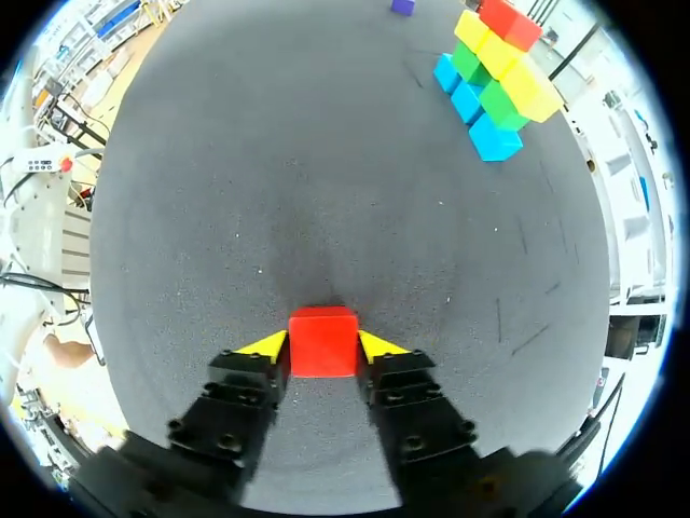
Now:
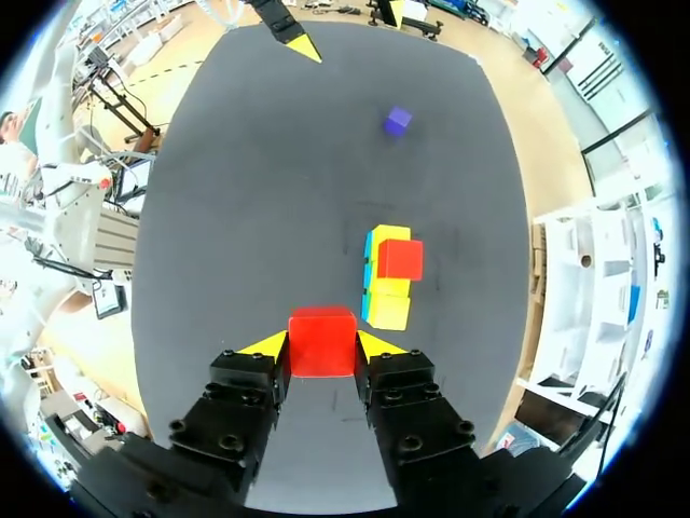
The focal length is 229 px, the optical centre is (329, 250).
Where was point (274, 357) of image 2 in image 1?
on the gripper
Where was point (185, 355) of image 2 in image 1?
[183, 340]
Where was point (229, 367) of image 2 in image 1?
on the gripper
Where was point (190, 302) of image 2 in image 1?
[178, 219]
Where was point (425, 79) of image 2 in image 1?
out of view
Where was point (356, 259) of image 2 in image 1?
[438, 93]
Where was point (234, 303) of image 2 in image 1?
[269, 180]
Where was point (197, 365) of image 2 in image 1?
[210, 354]
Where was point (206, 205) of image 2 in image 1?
[201, 84]
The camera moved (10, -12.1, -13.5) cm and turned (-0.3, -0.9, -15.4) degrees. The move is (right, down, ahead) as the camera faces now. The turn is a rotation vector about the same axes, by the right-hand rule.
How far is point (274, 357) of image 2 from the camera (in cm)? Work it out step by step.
Match in image 1: it moves with the camera, so can't triangulate
Depth ≈ 7.9 cm
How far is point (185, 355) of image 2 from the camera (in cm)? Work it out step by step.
Match in image 1: (183, 340)
Lens distortion: too large to triangulate
Depth ≈ 25.9 cm
